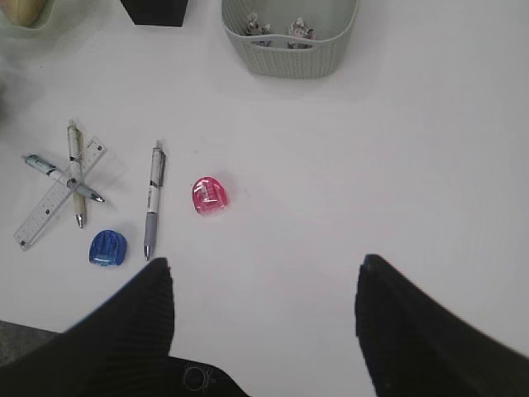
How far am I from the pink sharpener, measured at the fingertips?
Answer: 35.4 centimeters
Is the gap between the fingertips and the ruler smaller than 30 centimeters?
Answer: no
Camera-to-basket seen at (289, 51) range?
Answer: 44.8 centimeters
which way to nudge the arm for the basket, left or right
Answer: right
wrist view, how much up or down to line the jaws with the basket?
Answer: up: 1.9 centimeters
